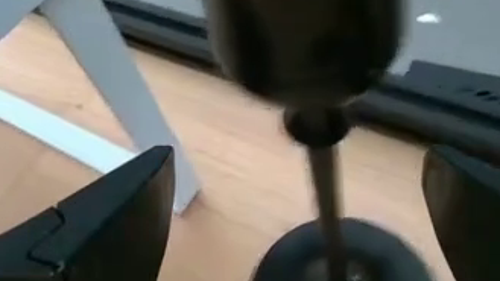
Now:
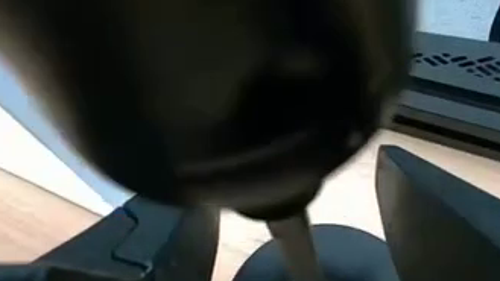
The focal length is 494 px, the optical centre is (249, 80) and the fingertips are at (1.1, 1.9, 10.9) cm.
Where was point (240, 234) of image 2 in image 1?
[269, 222]
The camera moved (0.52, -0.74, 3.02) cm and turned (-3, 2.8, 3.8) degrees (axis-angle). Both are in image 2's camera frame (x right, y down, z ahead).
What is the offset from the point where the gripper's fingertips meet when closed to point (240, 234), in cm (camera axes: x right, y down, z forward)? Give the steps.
Match in image 1: (269, 222)
Lens distortion: small
Without the rotation = (269, 222) rotated by (3, -2.8, -3.8) degrees = (253, 193)
Disparity in y = 193 − 234 = -41 px
Pixels from centre = 193 − 80 = 113 px
Depth = (focal length × move down − pixels from centre × move ahead) ÷ disparity = (494 × (-0.74) − 113 × 3.02) ÷ (-41) = (-365.56 − 341.26) ÷ (-41) = -706.82 ÷ (-41) = 17.2 cm
Right of the camera = (x − centre x) × depth ÷ focal length = (240 − 249) × 17.2 ÷ 494 = -0.3 cm
Down from the camera = (y − centre y) × depth ÷ focal length = (234 − 80) × 17.2 ÷ 494 = 5.4 cm
Offset = (right, down, depth) − fingertips = (-0.3, 5.4, 17.2) − (1.1, 1.9, 10.9) = (-1.4, 3.5, 6.3) cm
Is that point where the fingertips would close? no
